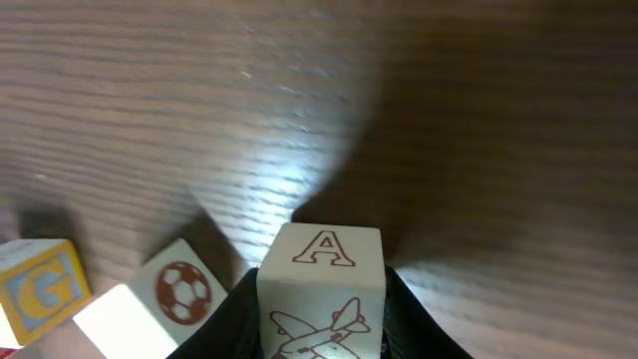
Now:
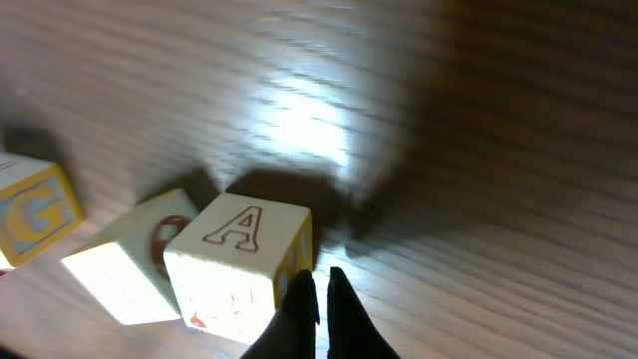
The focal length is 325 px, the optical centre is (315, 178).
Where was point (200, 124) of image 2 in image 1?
[196, 172]
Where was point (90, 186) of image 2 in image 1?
[98, 256]
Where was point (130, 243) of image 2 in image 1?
[139, 287]
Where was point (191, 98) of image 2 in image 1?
[187, 151]
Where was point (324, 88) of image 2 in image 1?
[294, 119]
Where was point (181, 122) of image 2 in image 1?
[180, 174]
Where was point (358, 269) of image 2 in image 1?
hidden
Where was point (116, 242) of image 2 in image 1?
[127, 286]
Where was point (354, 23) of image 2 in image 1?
[308, 64]
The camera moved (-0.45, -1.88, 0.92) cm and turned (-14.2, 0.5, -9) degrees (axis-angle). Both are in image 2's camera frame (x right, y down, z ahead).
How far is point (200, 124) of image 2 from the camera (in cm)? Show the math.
In image 1: (196, 172)
Lens distortion: small
With the camera's turn undone = (196, 172) rotated by (14.2, -0.5, 9) degrees = (197, 69)
Disparity in y = 69 − 124 = -55 px
Pixels from centre = 69 − 178 = -109 px
Depth = (focal length × move down − pixels from centre × move ahead) / disparity = (325 × (-1.88) − (-109) × 0.92) / (-55) = (-611 − (-100.28)) / (-55) = -510.72 / (-55) = 9.3 cm
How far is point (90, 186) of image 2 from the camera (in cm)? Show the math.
In image 1: (98, 256)
Lens distortion: small
With the camera's turn undone = (98, 256) rotated by (14.2, -0.5, 9) degrees = (94, 140)
Disparity in y = 140 − 186 = -46 px
Pixels from centre = 140 − 178 = -38 px
Depth = (focal length × move down − pixels from centre × move ahead) / disparity = (325 × (-1.88) − (-38) × 0.92) / (-46) = (-611 − (-34.96)) / (-46) = -576.04 / (-46) = 12.5 cm
